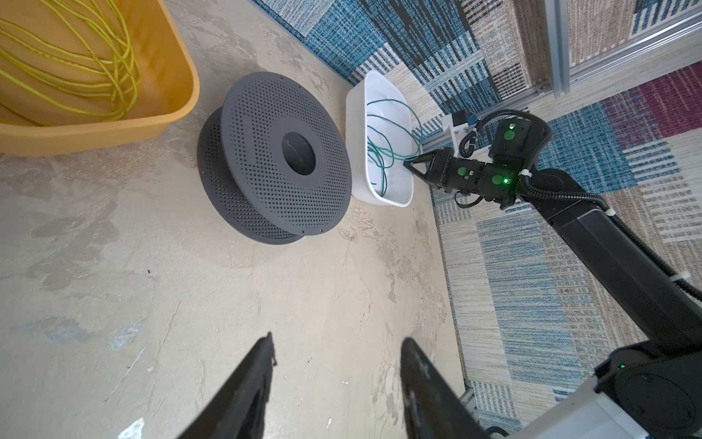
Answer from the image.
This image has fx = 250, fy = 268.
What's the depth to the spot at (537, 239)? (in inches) 25.6 inches
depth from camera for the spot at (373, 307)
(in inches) 18.0 inches
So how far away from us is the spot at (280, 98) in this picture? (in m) 0.310 meters
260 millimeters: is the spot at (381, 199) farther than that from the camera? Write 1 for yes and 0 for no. 1
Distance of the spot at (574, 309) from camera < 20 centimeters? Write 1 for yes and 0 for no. 0
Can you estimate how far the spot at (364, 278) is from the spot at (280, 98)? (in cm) 31.3 centimeters
